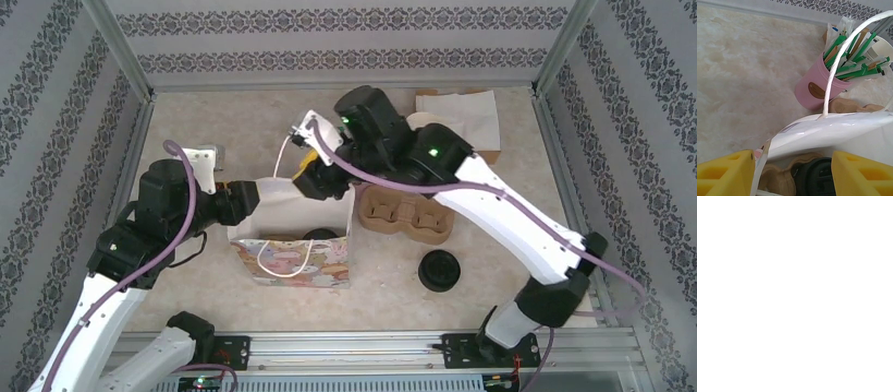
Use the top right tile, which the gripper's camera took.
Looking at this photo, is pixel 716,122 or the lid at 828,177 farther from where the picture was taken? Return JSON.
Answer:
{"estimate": "pixel 716,122"}
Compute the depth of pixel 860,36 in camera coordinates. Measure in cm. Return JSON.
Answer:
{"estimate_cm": 37.4}
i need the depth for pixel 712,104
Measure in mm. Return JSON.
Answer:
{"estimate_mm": 370}
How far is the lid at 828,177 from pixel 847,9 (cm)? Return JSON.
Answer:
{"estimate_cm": 71.6}
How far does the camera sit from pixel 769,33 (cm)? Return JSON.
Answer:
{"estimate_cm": 55.2}
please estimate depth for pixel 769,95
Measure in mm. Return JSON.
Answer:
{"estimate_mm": 442}
